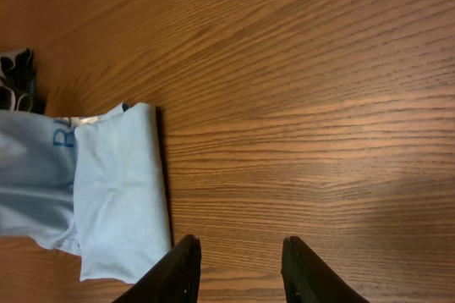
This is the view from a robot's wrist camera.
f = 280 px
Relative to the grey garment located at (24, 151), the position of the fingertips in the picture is lower.
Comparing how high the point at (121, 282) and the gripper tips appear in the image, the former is lower.
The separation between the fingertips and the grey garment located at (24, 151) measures 408 mm.
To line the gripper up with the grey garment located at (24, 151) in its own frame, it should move 299 mm to the left and 85 mm down.
